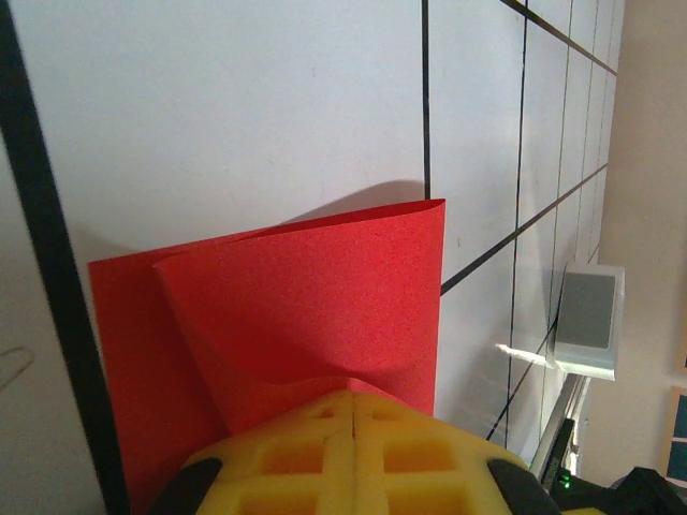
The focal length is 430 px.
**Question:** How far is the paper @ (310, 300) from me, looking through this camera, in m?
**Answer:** approximately 0.082 m

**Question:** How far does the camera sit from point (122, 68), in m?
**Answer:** approximately 0.054 m

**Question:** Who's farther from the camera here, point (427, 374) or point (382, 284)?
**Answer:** point (427, 374)

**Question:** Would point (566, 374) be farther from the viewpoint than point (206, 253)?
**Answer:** yes

